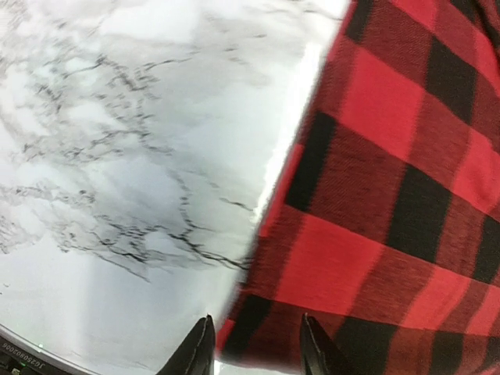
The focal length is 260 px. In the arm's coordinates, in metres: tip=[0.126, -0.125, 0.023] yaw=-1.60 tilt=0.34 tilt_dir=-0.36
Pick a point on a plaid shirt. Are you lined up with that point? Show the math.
Plaid shirt: pixel (379, 244)
Going straight down, the gripper lands at: (255, 317)
Error right in the picture ≈ 0.056 m
Error up in the picture ≈ 0.028 m
Picture right, in the arm's axes = (cos(yaw), sin(yaw)) = (cos(-1.60), sin(-1.60)) = (-0.029, -1.000)
Picture up, in the arm's axes = (-sin(yaw), cos(yaw)) = (1.000, -0.029)
Move = error right × picture right + error up × picture up = 0.056 × (-0.029, -1.000) + 0.028 × (1.000, -0.029) = (0.026, -0.057) m
New position = tip + move = (0.126, -0.125) + (0.026, -0.057) = (0.152, -0.182) m
Length of the move = √(0.026² + (-0.057)²) = 0.063 m
Lined up (within 0.02 m)? 0.063 ≥ 0.02, so no
